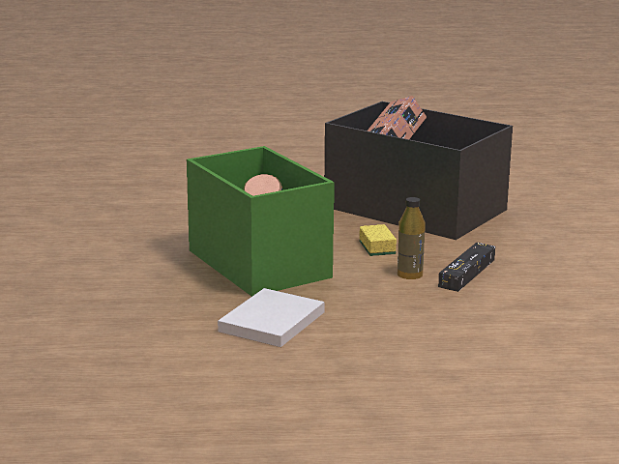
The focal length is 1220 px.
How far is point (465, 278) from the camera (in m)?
2.621
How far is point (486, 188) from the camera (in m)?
2.949
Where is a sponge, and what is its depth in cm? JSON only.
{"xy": [377, 240], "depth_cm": 277.2}
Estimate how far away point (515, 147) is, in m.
3.575
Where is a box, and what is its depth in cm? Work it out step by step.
Location: (466, 267)
Edge pixels: (458, 257), (475, 276)
Size in pixels = √((475 - 458)² + (276 - 257)²) = 25 px
True size ≈ 5.7 cm
Distance = focal length · true size / size in pixels = 1220 · 5.7 / 25 = 278.2 cm
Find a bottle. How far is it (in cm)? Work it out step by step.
Location: (411, 241)
Edge pixels: (410, 279), (413, 197)
Size in pixels = √((413 - 410)² + (279 - 197)²) = 82 px
True size ≈ 18.1 cm
Distance = focal length · true size / size in pixels = 1220 · 18.1 / 82 = 269.3 cm
